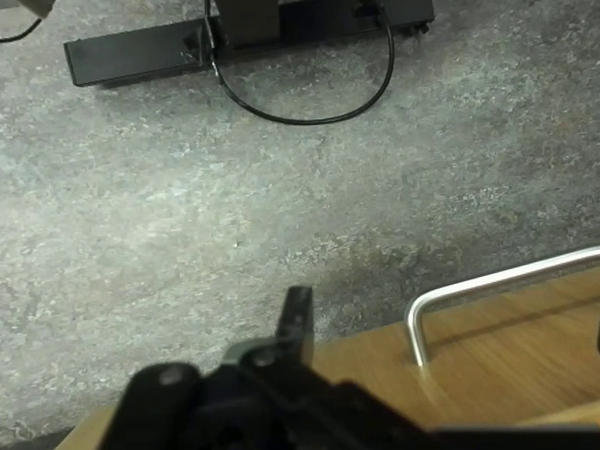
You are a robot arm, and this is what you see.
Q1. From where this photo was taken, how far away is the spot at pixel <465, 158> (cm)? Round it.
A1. 99

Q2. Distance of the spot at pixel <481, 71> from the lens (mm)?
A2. 977

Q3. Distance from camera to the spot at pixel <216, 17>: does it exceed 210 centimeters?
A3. no

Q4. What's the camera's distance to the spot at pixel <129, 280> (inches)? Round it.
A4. 40

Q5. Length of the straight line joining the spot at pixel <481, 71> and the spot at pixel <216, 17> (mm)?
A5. 482

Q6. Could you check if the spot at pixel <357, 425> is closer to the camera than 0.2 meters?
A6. yes

